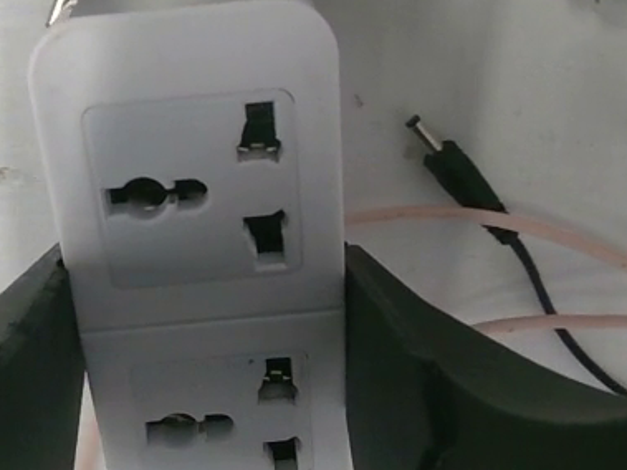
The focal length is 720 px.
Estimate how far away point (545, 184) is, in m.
0.16
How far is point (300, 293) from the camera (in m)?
0.12
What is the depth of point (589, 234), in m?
0.16
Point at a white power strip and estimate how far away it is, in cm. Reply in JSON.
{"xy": [184, 80], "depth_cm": 10.3}
